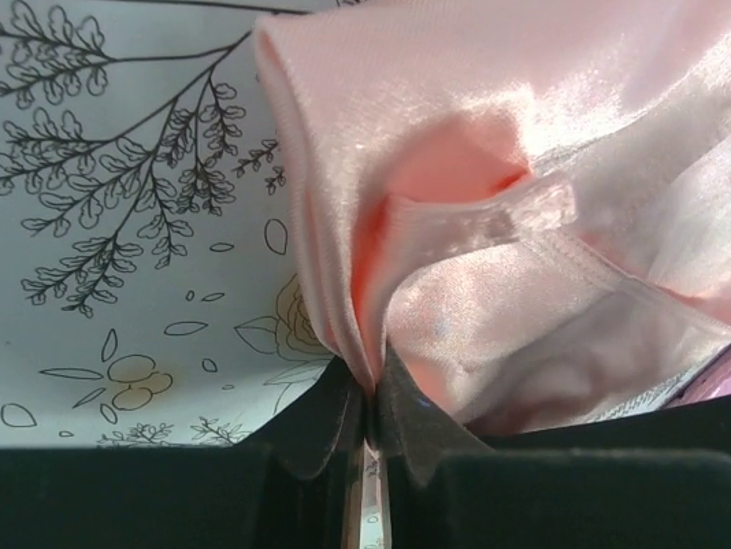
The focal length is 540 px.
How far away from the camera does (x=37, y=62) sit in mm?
72

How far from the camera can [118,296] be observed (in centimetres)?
10.1

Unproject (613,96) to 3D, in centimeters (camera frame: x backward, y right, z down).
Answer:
(-12.8, 6.0, -4.3)

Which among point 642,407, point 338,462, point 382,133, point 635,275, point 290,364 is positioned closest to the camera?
point 338,462

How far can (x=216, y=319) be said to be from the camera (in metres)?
0.117

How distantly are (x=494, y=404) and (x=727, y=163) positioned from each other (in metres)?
0.120

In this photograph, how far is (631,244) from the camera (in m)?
0.187

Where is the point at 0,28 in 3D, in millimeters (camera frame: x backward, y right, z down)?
(-67, -45, -30)

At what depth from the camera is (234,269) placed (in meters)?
0.110

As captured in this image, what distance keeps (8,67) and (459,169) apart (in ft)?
0.275

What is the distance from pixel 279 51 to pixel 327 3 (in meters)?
0.011

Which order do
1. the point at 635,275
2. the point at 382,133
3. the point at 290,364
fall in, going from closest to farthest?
the point at 382,133, the point at 290,364, the point at 635,275

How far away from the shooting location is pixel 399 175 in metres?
0.115

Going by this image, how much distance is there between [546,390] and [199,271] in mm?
165

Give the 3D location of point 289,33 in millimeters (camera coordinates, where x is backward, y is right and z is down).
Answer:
(-85, -12, -38)

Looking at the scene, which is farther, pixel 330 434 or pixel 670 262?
pixel 670 262

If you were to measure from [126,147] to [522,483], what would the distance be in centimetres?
7.7

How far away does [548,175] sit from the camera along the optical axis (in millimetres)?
137

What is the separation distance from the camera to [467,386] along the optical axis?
0.610 feet

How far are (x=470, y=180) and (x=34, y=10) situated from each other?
0.284 feet

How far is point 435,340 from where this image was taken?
0.534ft

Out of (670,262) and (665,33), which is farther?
(670,262)

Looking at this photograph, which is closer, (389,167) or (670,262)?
(389,167)
